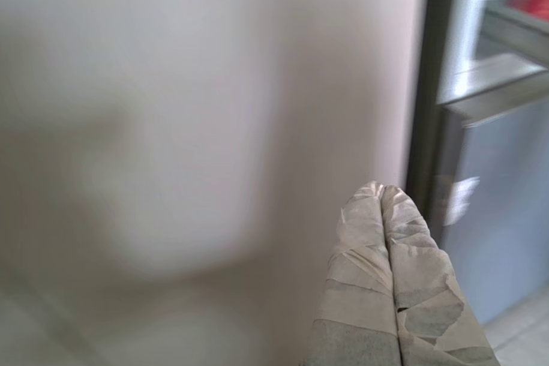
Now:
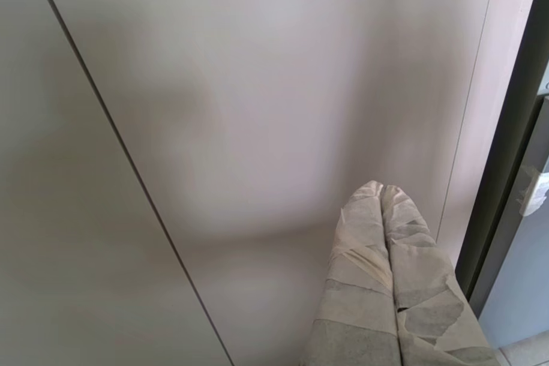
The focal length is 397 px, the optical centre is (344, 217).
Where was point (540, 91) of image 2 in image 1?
[439, 100]
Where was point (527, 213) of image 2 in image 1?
[453, 222]
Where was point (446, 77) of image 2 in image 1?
[342, 99]
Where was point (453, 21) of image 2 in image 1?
[337, 40]
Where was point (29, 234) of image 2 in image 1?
out of view
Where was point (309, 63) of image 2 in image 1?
[178, 106]
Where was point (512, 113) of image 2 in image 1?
[417, 124]
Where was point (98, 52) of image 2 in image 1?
out of view
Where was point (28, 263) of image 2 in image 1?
out of view
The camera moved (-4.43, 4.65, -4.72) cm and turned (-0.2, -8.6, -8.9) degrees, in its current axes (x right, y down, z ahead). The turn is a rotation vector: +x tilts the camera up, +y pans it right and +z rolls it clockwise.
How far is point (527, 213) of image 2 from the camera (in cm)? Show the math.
Same point in image 1: (453, 222)
Lens distortion: small
Without the rotation = (453, 222) rotated by (0.2, 8.6, 8.9) degrees = (518, 243)
Disparity in y = 243 - 213 = 30 px
Pixels from centre = 243 - 217 = 26 px
Depth = (focal length · move down - pixels from centre · move ahead) / disparity = (397 · 4.65 - 26 · (-4.72)) / 30 = (1846.05 - (-122.72)) / 30 = 1968.77 / 30 = 65.6 cm
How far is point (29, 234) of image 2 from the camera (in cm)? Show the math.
Same point in image 1: out of view, so can't triangulate
Estimated depth ≈ 48.3 cm
